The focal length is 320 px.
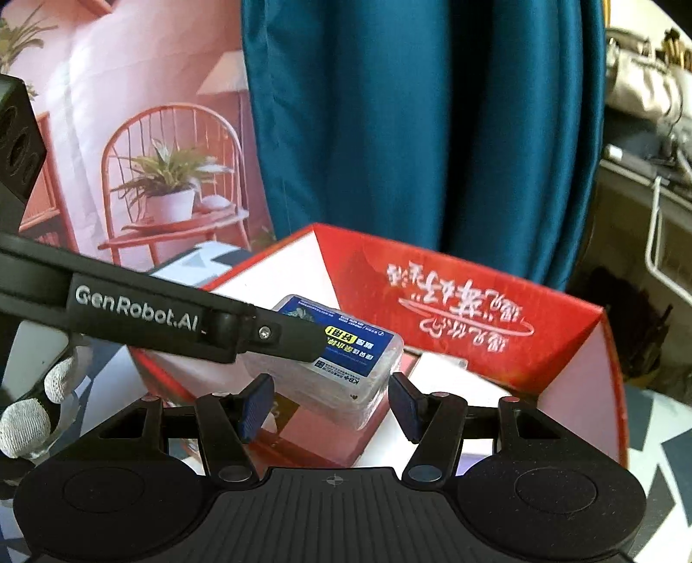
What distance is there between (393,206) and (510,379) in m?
0.227

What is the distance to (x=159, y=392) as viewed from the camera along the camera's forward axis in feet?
0.573

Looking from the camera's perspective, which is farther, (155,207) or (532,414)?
(155,207)

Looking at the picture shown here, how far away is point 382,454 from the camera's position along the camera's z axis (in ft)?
0.707

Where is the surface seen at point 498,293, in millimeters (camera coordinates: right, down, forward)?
(144, -7, 254)

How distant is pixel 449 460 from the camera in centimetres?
5.9

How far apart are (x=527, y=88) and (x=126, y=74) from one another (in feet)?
2.861

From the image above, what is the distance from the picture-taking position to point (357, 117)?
0.996ft

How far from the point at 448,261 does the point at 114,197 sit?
33.96 inches

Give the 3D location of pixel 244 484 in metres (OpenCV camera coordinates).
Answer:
(-0.016, 0.034, 0.052)

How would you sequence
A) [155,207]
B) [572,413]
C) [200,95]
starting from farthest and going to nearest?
1. [155,207]
2. [200,95]
3. [572,413]

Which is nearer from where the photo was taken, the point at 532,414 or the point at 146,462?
the point at 146,462

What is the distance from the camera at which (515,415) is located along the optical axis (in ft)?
0.244

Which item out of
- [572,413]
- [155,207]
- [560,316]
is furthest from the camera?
[155,207]

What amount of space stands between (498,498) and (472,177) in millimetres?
343

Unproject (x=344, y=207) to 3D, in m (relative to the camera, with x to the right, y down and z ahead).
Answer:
(0.017, -0.123, 0.407)

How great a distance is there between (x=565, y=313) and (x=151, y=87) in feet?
3.102

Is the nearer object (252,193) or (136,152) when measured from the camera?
(136,152)

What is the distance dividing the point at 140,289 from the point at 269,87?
0.362 m

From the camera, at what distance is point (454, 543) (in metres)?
0.038

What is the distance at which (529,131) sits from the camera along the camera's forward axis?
0.245 metres

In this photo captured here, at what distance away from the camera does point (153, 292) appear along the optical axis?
7.6 centimetres

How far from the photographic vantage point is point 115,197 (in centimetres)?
71.3
